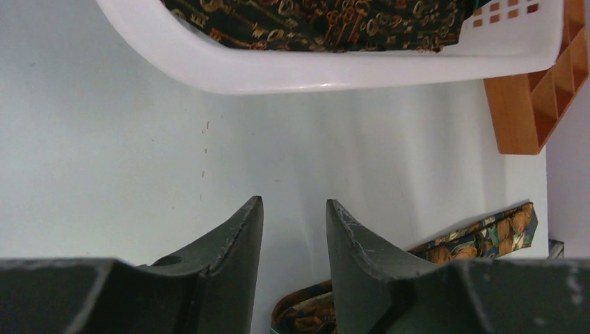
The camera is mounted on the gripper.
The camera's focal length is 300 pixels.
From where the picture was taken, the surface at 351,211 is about 271 millimetres away.
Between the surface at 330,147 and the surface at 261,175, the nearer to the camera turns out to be the surface at 261,175.
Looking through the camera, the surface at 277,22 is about 172 millimetres away.
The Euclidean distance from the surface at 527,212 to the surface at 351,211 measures 417 millimetres.
